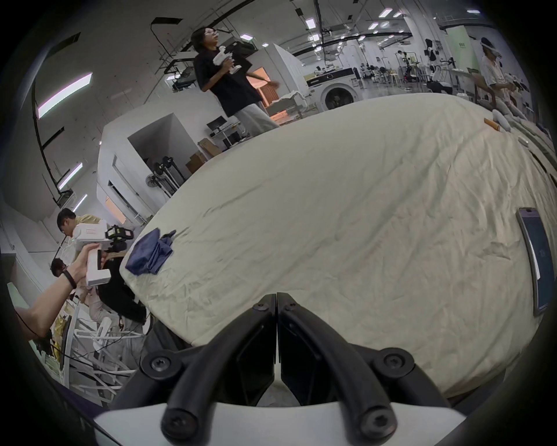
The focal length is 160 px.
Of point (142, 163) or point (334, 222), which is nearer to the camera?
point (334, 222)

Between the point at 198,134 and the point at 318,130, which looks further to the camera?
the point at 198,134

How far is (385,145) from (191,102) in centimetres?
695.4

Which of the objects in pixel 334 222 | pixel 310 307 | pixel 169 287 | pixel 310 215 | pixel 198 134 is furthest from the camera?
pixel 198 134

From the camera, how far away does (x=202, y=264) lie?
1.006 ft

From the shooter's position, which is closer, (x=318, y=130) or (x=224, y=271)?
(x=224, y=271)

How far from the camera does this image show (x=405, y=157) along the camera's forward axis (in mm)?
242

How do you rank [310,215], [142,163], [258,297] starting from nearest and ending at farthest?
[258,297] < [310,215] < [142,163]

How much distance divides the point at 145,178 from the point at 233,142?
3463mm

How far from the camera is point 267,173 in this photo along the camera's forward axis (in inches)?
18.05

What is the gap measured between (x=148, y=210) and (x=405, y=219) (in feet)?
20.293

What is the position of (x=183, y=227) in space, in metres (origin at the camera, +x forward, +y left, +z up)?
(0.490, 0.318, -0.015)

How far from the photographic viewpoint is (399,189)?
204mm

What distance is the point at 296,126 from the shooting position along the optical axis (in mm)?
767

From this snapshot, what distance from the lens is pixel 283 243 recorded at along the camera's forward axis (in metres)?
0.245

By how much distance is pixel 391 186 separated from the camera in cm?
21.7

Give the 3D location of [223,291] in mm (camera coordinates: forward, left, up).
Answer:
(234, 86, -107)

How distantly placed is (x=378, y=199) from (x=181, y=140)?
21.233 ft

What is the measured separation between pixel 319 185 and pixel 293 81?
23.036 ft

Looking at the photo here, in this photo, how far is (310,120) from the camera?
768 millimetres

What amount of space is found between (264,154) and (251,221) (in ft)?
1.317

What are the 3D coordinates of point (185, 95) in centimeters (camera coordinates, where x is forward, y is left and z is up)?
(421.2, 343.5, 467.9)

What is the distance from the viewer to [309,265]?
20.1 cm
